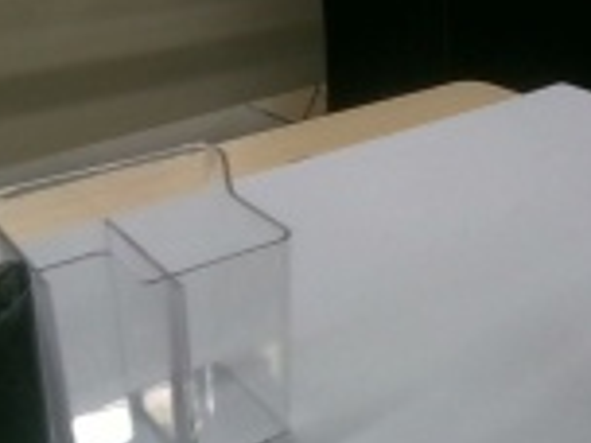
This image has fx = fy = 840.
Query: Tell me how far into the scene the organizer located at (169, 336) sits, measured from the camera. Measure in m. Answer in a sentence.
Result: Its depth is about 0.27 m.
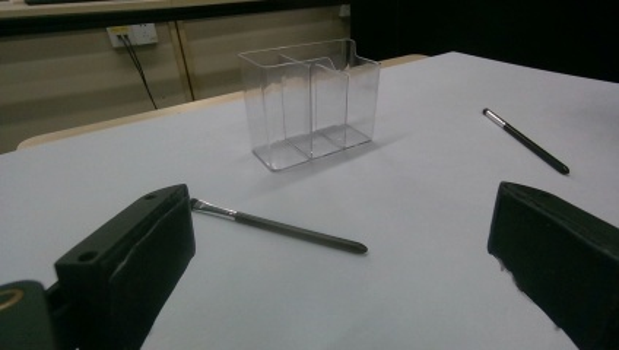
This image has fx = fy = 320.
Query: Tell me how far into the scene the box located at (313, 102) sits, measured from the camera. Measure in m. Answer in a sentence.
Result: Its depth is about 0.29 m.
